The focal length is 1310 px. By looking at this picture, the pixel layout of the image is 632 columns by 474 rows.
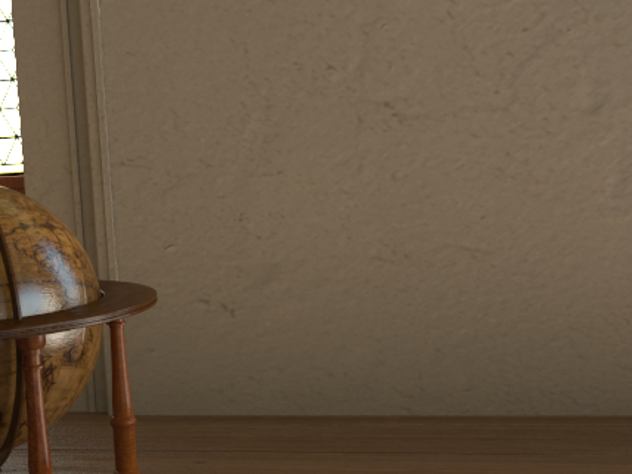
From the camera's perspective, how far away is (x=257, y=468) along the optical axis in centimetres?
575

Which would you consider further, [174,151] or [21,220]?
[174,151]

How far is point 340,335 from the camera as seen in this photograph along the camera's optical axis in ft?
21.9

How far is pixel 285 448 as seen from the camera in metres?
6.09

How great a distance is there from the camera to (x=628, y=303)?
642 centimetres

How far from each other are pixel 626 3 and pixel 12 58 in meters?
3.63

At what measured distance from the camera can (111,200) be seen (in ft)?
22.3

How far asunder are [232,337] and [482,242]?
1.35 m

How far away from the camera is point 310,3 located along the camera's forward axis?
21.4ft

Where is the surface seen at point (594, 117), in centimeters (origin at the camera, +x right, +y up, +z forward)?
(130, 56, 636)

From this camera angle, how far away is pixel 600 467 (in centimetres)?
558

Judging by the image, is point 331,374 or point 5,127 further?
point 5,127

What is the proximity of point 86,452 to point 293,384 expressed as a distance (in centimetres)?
117

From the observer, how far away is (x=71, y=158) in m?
6.90

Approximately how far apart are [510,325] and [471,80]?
1205 mm

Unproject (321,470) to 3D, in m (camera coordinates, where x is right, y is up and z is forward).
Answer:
(0.02, -1.01, 5.69)

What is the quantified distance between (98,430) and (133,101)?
171 cm

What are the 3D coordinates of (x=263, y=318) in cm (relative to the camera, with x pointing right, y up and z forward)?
(-27, -42, 673)

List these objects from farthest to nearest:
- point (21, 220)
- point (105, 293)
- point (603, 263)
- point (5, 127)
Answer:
point (5, 127) > point (603, 263) > point (105, 293) > point (21, 220)

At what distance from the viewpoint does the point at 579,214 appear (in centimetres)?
641

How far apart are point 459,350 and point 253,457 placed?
4.11 feet

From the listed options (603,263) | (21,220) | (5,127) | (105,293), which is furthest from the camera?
(5,127)
